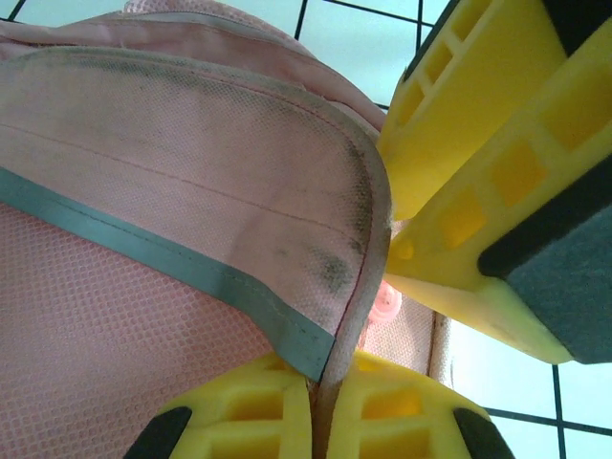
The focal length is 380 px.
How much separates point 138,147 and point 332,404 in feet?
0.299

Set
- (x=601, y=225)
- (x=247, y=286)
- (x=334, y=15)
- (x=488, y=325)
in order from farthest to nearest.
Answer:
(x=334, y=15)
(x=247, y=286)
(x=488, y=325)
(x=601, y=225)

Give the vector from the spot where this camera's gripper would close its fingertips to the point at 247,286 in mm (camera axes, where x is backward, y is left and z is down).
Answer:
(0, 16, -21)

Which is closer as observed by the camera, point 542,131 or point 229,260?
point 542,131

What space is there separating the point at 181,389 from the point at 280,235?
4.7 centimetres

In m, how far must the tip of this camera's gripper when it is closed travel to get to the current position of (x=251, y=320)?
0.019

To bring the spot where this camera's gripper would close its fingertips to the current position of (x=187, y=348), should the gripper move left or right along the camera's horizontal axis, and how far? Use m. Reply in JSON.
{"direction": "left", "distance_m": 0.032}

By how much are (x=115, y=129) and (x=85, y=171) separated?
1.6 centimetres

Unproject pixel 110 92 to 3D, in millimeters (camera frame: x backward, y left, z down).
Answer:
(-119, 61, -44)

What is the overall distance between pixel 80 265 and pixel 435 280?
9.6cm

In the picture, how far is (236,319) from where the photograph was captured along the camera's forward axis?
99 mm

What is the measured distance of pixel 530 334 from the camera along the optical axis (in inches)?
2.56

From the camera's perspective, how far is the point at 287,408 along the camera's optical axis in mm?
65

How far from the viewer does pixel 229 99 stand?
0.351 feet

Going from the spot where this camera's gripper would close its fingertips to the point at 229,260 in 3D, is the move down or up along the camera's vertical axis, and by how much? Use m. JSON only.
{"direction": "up", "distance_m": 0.027}

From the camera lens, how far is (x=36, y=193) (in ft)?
0.375

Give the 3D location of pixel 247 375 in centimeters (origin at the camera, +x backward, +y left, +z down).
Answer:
(-7.6, 1.2, 2.9)

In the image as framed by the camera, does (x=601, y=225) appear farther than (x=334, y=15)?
No

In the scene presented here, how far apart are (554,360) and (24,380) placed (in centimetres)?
12.4

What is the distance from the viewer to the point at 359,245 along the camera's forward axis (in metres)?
0.081

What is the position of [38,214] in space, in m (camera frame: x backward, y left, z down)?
(-0.112, 0.080, -0.005)

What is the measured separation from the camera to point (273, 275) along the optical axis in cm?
8.9

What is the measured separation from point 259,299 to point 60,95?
0.326 ft

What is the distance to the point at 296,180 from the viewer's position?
9.7 cm

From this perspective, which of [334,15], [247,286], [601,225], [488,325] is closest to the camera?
[601,225]

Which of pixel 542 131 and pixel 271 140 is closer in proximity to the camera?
pixel 542 131

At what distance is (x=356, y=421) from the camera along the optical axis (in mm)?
61
